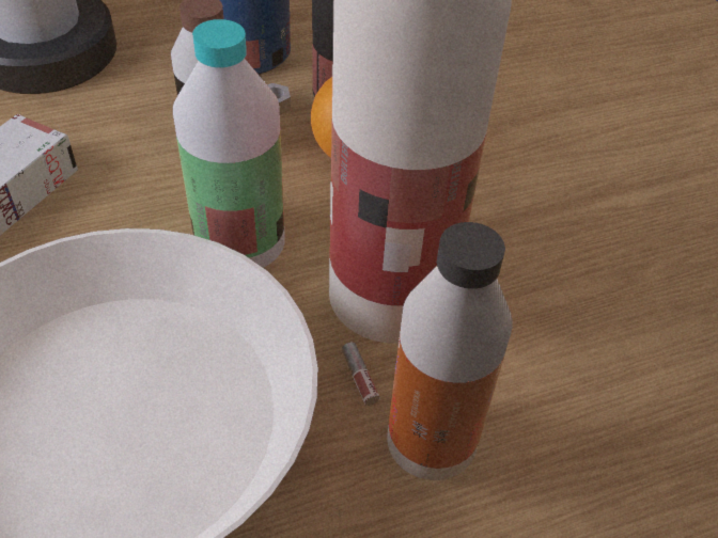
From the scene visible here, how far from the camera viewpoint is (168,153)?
665mm

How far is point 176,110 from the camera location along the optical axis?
0.503 m

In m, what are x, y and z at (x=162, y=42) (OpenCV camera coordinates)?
(-0.183, -0.213, 0.769)

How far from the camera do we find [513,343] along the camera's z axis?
55.0 cm

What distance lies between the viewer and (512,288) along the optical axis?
1.912ft

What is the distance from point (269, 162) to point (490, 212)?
0.196m

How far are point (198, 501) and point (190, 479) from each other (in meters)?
0.014

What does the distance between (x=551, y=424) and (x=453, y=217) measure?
14.9 cm

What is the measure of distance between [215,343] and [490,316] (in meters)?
0.220

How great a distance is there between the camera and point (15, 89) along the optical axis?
0.700 m

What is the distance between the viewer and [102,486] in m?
0.468

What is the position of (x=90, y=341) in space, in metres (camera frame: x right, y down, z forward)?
(-0.174, 0.047, 0.534)

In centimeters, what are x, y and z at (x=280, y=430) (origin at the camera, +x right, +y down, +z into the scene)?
(-4.6, 9.6, 48.2)

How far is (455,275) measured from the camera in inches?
14.38

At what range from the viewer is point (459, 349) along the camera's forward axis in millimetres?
387

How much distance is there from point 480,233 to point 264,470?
19.4 centimetres

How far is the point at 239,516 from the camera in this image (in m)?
0.420
